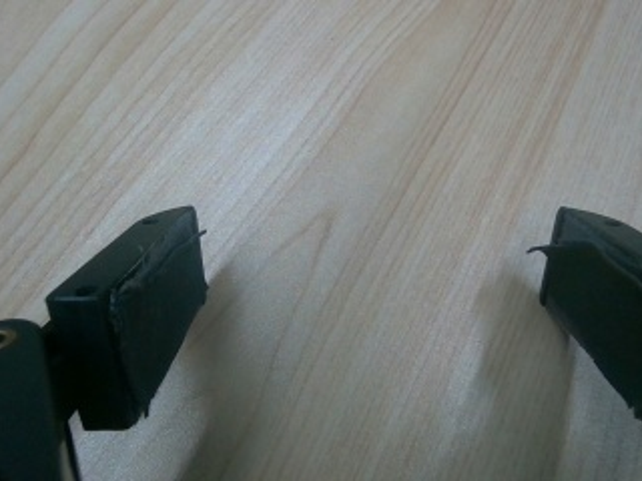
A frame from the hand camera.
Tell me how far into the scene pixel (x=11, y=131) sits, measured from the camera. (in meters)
0.126
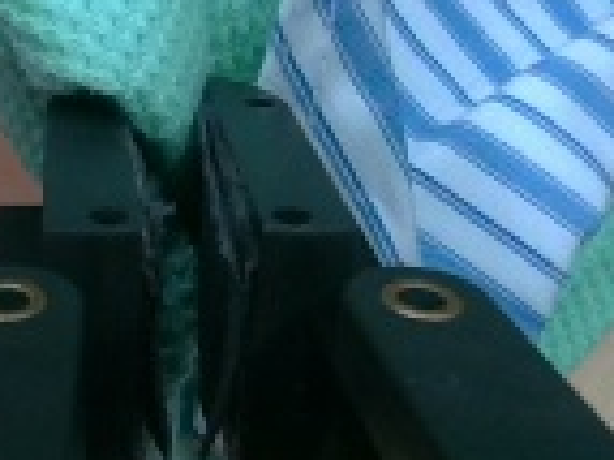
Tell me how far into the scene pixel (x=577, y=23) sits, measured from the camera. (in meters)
0.138
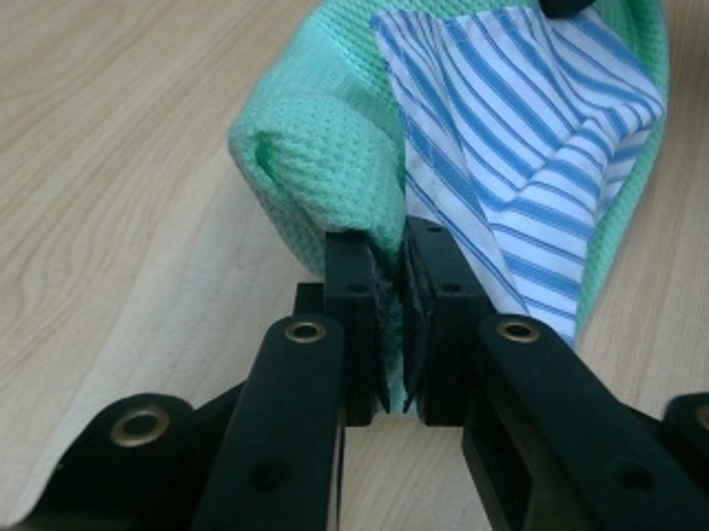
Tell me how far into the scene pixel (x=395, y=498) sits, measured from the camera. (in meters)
0.138
